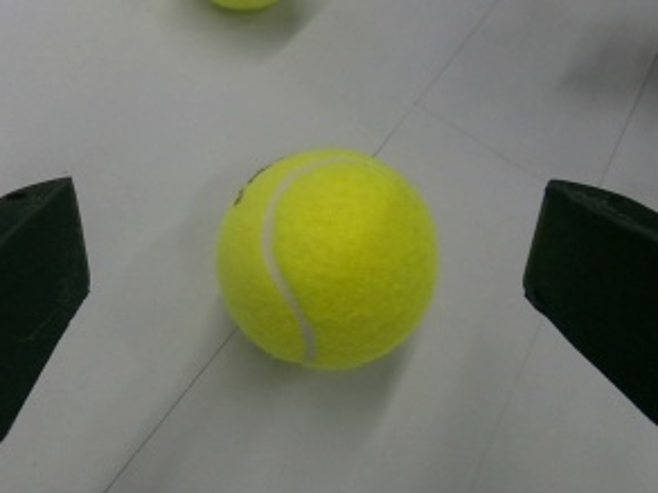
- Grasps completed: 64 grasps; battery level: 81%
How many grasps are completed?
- 64 grasps.
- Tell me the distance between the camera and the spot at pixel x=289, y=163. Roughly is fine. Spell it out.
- fourteen centimetres
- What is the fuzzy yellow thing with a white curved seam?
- A tennis ball.
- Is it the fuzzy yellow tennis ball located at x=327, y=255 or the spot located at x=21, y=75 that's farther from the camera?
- the spot located at x=21, y=75
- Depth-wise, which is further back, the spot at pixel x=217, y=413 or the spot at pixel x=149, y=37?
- the spot at pixel x=149, y=37
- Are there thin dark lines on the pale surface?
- Yes, there are.
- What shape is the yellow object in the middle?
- Round, a sphere.
